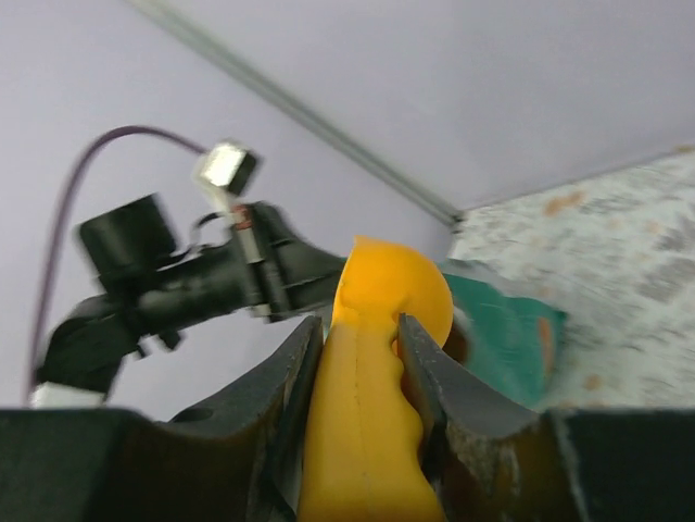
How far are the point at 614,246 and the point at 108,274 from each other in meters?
0.591

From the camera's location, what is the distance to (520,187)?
33.35 inches

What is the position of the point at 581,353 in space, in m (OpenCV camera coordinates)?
(0.287, 0.114, 0.563)

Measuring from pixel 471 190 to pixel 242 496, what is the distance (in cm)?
93.7

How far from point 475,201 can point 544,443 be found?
0.979 m

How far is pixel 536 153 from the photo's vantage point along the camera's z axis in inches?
29.41

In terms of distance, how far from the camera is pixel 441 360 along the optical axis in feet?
0.330

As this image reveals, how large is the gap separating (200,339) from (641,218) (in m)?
0.709

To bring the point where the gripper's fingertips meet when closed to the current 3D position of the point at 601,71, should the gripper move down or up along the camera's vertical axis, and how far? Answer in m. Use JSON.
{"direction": "up", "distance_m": 0.251}

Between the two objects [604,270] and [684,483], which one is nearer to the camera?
[684,483]

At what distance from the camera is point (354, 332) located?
138 mm

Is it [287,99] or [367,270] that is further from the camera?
[287,99]

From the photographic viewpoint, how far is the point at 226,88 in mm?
885

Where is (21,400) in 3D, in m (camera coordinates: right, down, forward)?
(-0.495, 0.212, 0.720)

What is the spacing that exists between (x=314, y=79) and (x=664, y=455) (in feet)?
2.862

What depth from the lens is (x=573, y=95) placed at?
2.004 ft

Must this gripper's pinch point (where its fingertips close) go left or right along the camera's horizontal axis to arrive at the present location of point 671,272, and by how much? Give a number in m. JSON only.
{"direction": "right", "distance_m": 0.364}

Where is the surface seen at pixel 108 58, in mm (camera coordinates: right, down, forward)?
(-407, -344, 809)

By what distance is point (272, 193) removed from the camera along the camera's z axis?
90.5 cm

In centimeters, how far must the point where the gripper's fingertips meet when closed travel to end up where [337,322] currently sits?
0.8

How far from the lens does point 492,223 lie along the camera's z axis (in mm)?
881

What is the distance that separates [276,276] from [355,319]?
0.790 feet

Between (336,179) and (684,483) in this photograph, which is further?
(336,179)

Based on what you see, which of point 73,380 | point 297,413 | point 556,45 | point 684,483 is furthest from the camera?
point 556,45

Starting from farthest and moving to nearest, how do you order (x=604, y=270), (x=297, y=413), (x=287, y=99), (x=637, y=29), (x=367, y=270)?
(x=287, y=99) > (x=604, y=270) > (x=637, y=29) > (x=367, y=270) > (x=297, y=413)

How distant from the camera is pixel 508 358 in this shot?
0.408 metres

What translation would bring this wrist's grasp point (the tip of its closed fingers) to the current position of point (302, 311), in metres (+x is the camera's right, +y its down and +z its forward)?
(-0.041, 0.022, 0.243)
